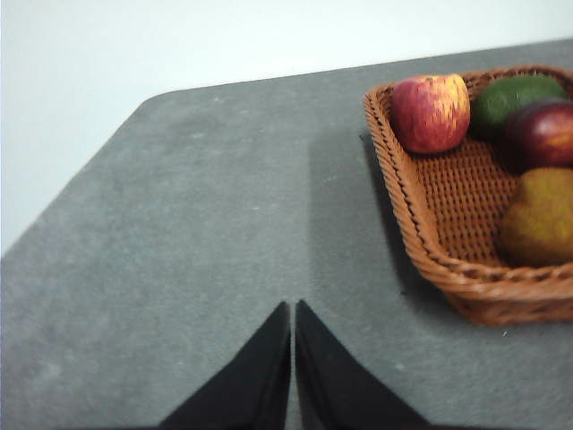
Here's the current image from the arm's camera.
Q: From the camera, which is not to the right of the other, the apple located at (431,112) or the yellow-brown fruit located at (541,215)?
A: the apple
Q: If horizontal pixel positions are counted from the image's right edge, is the apple located at (431,112)'s value larger or smaller than the gripper's?
A: smaller
Q: For an observer way out past the yellow-brown fruit located at (541,215) and the apple located at (431,112), facing the camera, which would be the foreground object, the apple located at (431,112) or the yellow-brown fruit located at (541,215)?
A: the apple
Q: If the photo were rotated a quarter turn clockwise, would the yellow-brown fruit located at (541,215) end up nearer the top or bottom?
A: bottom
